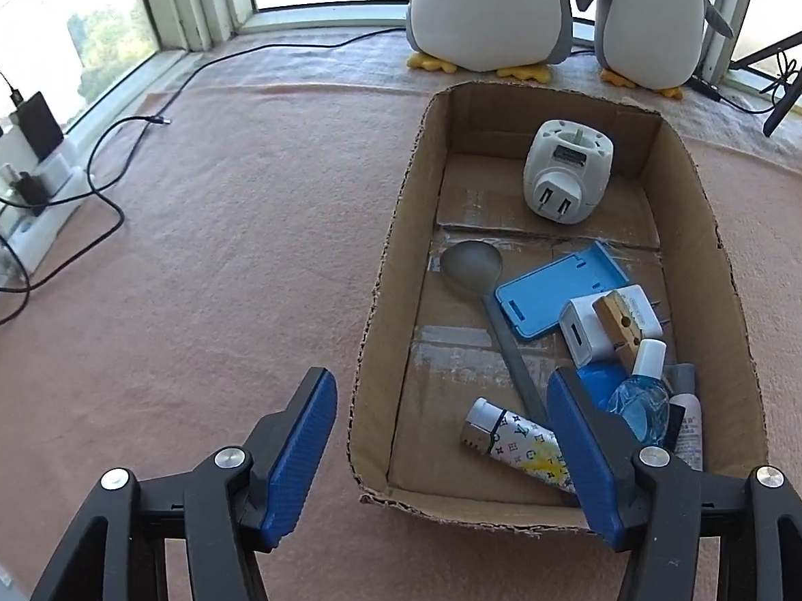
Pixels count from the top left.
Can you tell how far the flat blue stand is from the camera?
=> Around 238 millimeters
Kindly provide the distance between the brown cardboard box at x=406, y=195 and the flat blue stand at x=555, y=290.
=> Around 101 millimeters
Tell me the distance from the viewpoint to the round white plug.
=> Around 239 millimeters
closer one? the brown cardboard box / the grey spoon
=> The brown cardboard box
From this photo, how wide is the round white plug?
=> Around 53 millimeters
